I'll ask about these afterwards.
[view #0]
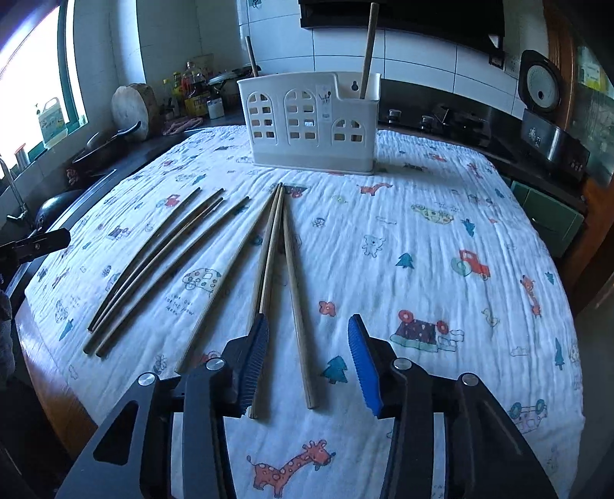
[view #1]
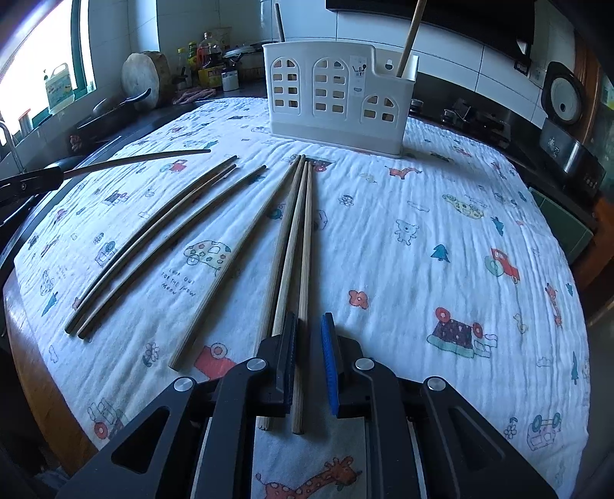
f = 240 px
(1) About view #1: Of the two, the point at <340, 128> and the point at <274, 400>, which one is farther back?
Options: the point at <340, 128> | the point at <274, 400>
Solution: the point at <340, 128>
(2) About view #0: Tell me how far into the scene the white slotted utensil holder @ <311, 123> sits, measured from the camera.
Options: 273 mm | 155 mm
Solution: 273 mm
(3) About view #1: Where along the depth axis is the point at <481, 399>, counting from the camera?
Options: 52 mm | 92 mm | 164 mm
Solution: 92 mm
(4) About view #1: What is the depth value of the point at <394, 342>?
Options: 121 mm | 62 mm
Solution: 121 mm
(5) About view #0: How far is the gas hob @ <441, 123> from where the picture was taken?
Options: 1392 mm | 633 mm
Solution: 633 mm
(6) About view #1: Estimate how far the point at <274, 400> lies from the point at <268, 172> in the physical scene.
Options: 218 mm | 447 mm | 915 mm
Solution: 218 mm
